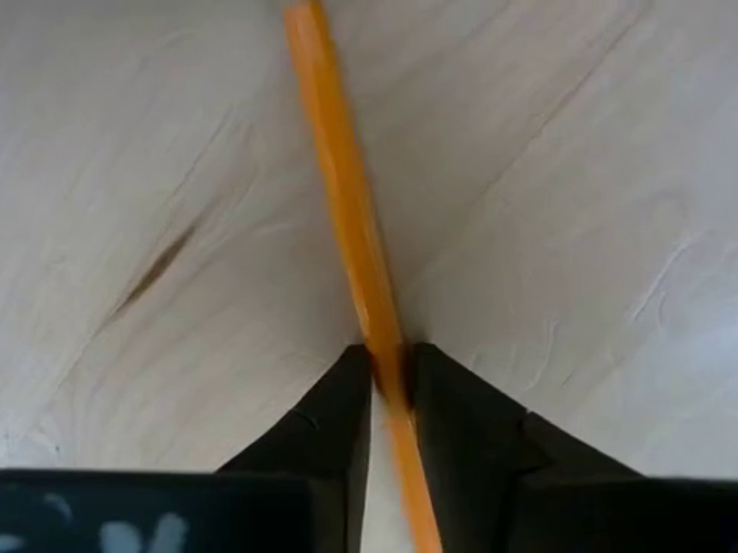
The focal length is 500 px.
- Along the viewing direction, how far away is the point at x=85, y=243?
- 9.3 cm.
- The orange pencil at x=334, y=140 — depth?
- 8.5 cm.
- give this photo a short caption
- a gripper closing around a thin orange stick on a pale surface.
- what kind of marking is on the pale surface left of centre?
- a dark brown streak
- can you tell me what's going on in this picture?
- two black gripper fingers are on either side of a long orange stick, seen from above against a light, streaky surface.
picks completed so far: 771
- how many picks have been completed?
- 771 picks
